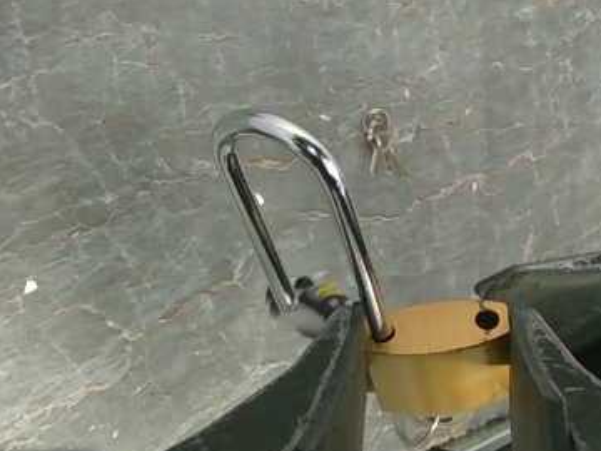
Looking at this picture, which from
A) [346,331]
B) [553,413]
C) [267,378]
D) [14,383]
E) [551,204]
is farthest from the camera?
[551,204]

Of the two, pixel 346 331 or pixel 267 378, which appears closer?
pixel 346 331

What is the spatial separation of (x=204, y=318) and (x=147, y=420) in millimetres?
45

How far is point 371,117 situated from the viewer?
37.0 centimetres

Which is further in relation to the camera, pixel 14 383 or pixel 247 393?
pixel 247 393

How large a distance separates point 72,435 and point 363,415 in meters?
0.182

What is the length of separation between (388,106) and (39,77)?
0.559 ft

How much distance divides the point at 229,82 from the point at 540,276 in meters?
0.185

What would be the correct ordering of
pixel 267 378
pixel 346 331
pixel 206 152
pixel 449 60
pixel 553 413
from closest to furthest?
pixel 553 413 < pixel 346 331 < pixel 206 152 < pixel 267 378 < pixel 449 60

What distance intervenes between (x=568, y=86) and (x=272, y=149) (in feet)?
0.859

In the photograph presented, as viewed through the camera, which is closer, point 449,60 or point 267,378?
point 267,378

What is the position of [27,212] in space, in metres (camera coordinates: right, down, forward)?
(-0.091, -0.004, 0.271)

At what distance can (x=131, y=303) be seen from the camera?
0.969ft

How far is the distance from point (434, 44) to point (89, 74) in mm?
193

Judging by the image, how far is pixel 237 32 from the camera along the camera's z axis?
31.8 cm

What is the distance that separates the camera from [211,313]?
0.318m

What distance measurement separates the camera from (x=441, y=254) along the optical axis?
0.412 m

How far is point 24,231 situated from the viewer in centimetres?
27.0

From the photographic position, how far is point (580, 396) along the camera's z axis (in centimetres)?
9.2

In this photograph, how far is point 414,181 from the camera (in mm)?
392

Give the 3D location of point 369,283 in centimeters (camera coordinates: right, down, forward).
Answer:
(1.4, 1.2, 14.5)

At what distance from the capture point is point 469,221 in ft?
1.400

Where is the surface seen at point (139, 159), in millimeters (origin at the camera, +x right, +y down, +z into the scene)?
(-59, -25, 295)
